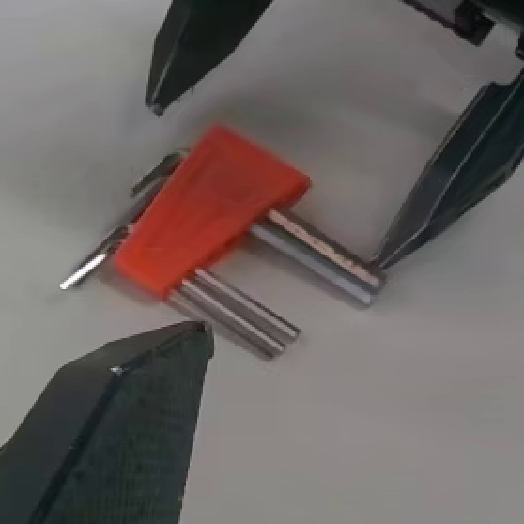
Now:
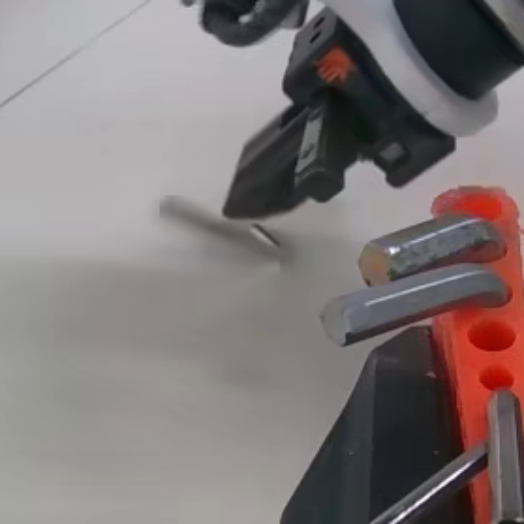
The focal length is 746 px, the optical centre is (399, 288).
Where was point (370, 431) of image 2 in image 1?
on the gripper
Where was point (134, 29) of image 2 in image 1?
out of view
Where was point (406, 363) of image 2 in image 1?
on the gripper
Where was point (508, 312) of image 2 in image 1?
moved
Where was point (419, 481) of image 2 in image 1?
on the gripper
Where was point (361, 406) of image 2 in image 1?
on the gripper
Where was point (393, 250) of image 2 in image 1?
moved
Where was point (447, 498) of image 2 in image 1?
on the gripper
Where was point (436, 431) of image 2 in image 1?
on the gripper
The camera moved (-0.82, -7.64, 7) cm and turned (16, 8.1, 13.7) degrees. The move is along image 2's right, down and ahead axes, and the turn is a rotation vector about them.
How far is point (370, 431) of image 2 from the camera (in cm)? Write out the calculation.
Match in image 1: it moves with the camera, so can't triangulate
Depth by eye ≈ 7.2 cm
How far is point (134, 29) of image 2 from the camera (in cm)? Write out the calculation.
Match in image 1: out of view, so can't triangulate
Depth by eye ≈ 50.4 cm
